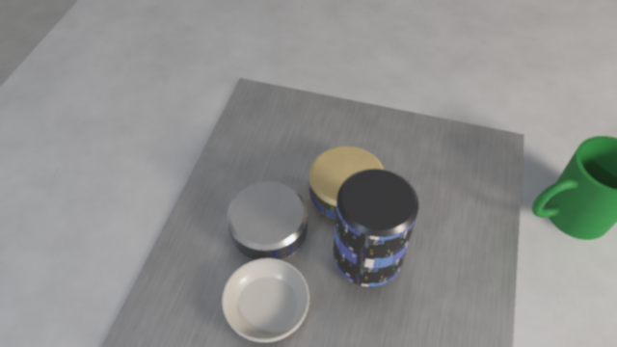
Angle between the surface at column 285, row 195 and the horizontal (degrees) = 0
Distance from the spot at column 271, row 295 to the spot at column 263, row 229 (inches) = 2.6
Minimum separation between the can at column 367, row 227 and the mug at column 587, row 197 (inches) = 5.4
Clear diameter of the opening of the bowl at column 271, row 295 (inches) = 3.2
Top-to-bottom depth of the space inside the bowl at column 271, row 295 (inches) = 0.7
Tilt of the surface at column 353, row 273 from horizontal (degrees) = 90
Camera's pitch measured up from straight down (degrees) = 37
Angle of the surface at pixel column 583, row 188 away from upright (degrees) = 0
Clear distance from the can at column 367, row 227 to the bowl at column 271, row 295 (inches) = 1.6
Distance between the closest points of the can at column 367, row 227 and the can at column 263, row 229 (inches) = 1.3
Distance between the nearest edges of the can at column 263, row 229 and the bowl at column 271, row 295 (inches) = 0.2
